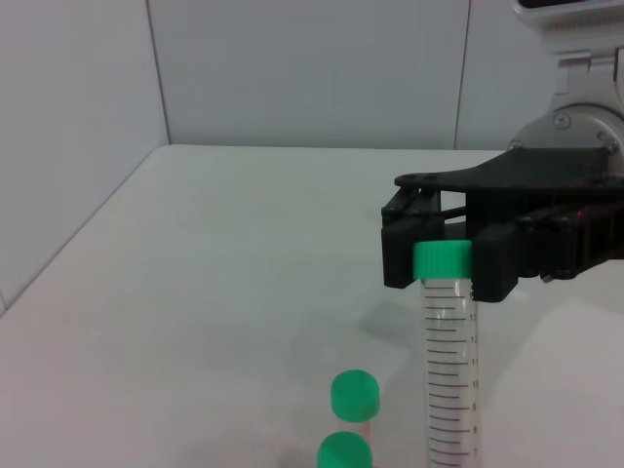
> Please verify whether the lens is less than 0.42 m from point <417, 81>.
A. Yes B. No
B
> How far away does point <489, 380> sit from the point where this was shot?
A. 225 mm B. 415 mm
B
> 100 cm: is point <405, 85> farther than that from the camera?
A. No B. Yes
A
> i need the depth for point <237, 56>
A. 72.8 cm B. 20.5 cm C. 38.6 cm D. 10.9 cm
A
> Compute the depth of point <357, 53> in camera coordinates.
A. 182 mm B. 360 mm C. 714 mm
C
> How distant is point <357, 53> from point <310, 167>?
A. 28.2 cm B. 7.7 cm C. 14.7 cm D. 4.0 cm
C
